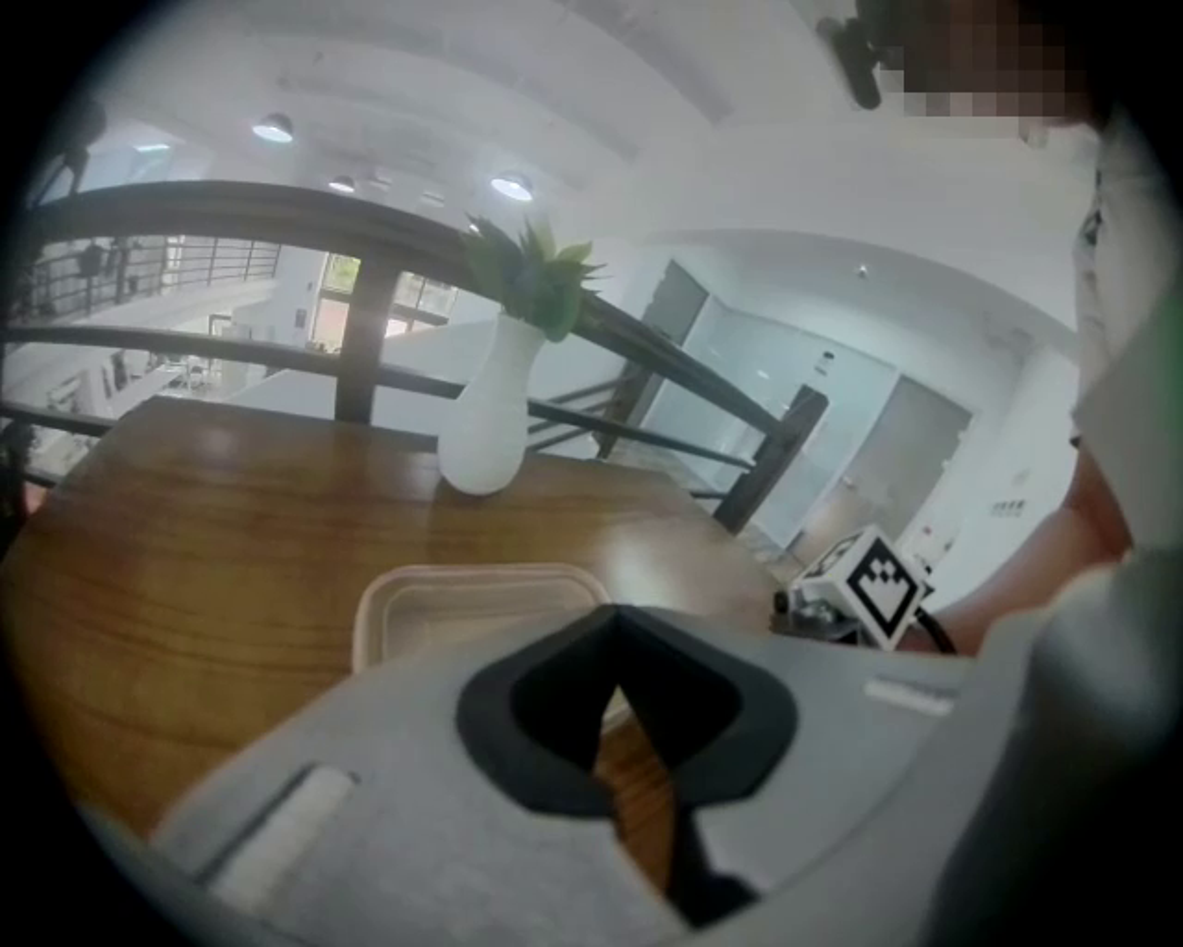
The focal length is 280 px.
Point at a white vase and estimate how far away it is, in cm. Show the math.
Location: (483, 439)
Endpoints: (461, 395), (527, 418)
Span in pixels = √((527 − 461)² + (418 − 395)²) = 70 px
Actual span ≈ 7.6 cm
Depth = focal length × actual span / span in pixels = 280 × 7.6 / 70 = 30.4 cm
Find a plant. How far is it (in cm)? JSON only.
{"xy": [536, 282], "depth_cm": 22.1}
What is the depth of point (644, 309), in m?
3.134
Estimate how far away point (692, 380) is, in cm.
69.0
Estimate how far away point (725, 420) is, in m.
3.562
